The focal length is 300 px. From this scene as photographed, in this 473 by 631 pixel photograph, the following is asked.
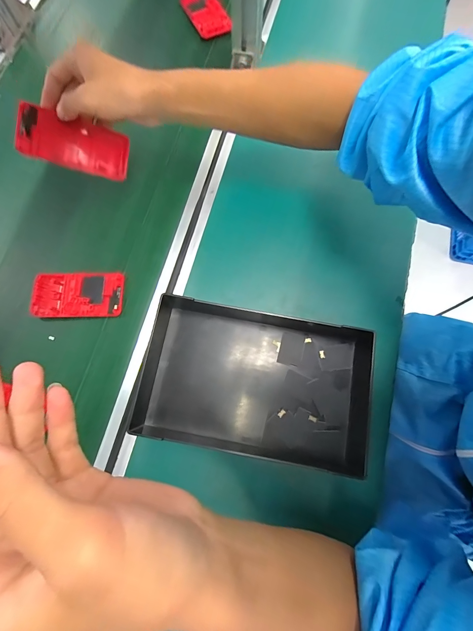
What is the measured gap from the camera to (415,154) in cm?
25.7

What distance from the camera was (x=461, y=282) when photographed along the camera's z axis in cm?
93.9

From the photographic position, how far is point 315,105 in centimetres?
32.5

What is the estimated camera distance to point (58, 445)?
18.0 centimetres

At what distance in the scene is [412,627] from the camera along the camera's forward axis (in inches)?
8.19

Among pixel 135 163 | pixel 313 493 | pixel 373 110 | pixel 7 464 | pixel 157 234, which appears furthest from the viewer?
pixel 157 234

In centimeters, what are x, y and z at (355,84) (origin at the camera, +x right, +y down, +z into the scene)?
(12.3, -23.9, 30.7)

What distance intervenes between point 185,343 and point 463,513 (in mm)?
402

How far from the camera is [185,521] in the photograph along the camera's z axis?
0.495 ft

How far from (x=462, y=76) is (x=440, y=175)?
69 millimetres

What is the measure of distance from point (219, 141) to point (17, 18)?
513 millimetres

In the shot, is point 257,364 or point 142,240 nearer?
point 257,364

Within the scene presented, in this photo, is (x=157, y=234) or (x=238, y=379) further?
(x=157, y=234)

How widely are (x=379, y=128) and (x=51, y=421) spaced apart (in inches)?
13.67

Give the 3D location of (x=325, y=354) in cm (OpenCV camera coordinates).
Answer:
(11.6, 5.0, 38.2)

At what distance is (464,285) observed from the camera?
938 mm

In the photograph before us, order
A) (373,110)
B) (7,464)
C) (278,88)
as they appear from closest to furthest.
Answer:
(7,464) → (373,110) → (278,88)

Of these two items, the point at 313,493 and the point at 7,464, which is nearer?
the point at 7,464

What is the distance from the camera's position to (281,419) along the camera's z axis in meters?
0.359

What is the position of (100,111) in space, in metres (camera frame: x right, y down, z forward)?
(-0.153, -0.228, 0.330)

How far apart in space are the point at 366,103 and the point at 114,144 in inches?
11.94

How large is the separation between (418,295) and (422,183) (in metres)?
0.865

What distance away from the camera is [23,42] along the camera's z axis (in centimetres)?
55.4
